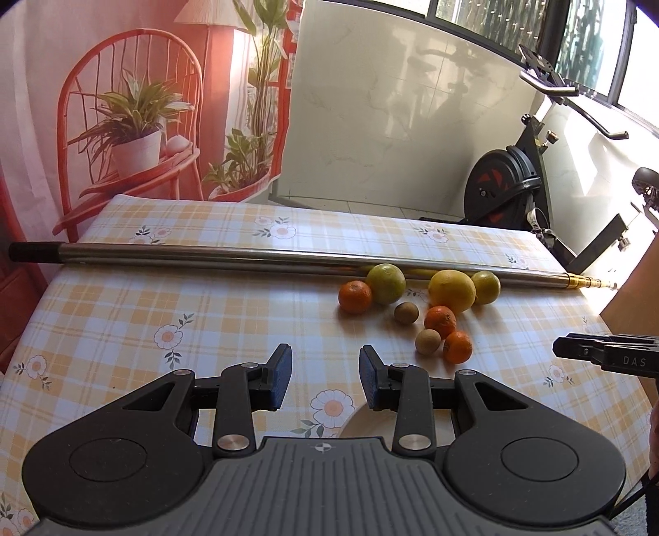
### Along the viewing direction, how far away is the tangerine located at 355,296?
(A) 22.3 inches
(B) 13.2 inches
B

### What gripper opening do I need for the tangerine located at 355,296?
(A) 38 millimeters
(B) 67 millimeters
A

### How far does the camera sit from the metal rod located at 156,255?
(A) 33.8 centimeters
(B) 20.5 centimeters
A

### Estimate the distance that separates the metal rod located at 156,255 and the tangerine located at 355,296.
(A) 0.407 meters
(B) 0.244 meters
B

